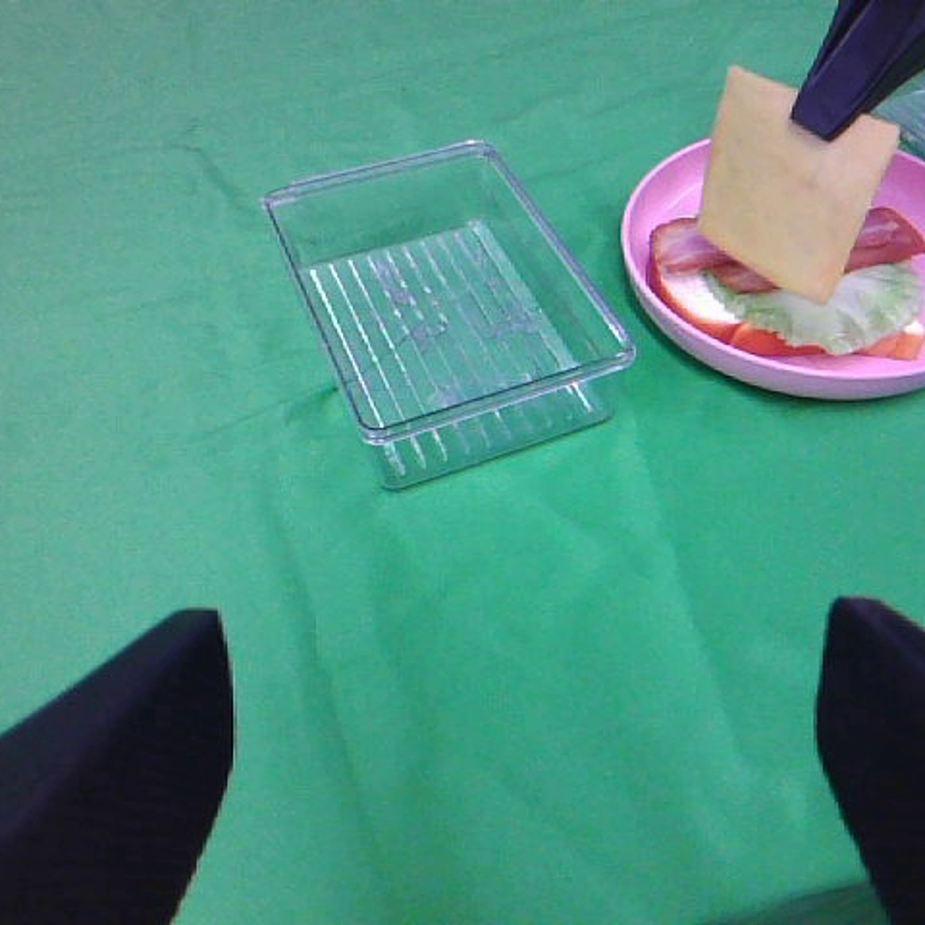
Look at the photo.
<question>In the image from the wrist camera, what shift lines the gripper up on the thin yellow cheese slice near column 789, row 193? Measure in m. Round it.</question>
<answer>Right: 0.13 m and up: 0.01 m</answer>
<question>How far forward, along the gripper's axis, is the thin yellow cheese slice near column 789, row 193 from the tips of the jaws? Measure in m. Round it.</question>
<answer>0.34 m</answer>
